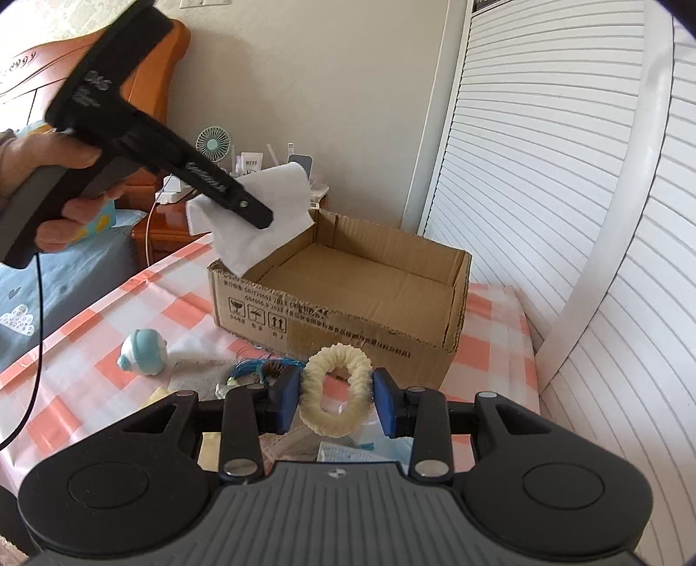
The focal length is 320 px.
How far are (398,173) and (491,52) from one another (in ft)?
1.72

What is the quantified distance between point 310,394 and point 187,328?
27.5 centimetres

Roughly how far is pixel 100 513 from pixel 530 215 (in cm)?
62.2

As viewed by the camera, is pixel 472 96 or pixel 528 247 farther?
pixel 472 96

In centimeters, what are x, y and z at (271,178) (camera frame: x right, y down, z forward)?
(-5.5, -9.9, 25.2)

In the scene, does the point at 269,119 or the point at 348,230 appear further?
the point at 269,119

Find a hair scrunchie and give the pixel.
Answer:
(337, 401)

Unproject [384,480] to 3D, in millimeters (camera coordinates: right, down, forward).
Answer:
(9, 34, 54)

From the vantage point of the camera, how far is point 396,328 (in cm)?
37.6

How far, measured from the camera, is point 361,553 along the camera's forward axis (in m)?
0.04

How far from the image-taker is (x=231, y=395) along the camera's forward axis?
88mm

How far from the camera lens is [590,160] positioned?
326mm

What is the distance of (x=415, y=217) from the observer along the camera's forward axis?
3.561 feet

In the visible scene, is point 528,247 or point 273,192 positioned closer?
point 273,192

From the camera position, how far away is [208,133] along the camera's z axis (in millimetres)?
752

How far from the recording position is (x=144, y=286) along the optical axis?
0.39 metres

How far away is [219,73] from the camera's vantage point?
79.3cm

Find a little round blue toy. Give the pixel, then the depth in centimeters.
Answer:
(144,351), 26.4 centimeters

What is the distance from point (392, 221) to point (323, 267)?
721mm
